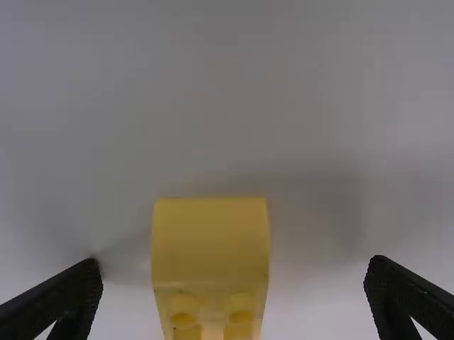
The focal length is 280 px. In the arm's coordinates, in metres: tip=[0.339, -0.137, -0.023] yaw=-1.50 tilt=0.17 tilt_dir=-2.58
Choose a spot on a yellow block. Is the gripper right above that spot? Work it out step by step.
Yellow block: at (211, 244)
Going straight down, the gripper lands at: (234, 272)
Error right in the image: about -0.007 m
Error up in the image: about 0.022 m
Image right, in the arm's axes = (cos(yaw), sin(yaw)) = (cos(-1.50), sin(-1.50)) = (0.071, -0.997)
Image up, in the arm's axes = (-sin(yaw), cos(yaw)) = (0.997, 0.071)
Move = error right * image right + error up * image up = -0.007 * (0.071, -0.997) + 0.022 * (0.997, 0.071) = (0.021, 0.009) m
Goal = tip + move = (0.339, -0.137) + (0.021, 0.009) = (0.360, -0.128) m
Distance to move = sqrt(0.021^2 + 0.009^2) = 0.023 m
Lined up (within 0.02 m)? 0.023 >= 0.02, so no
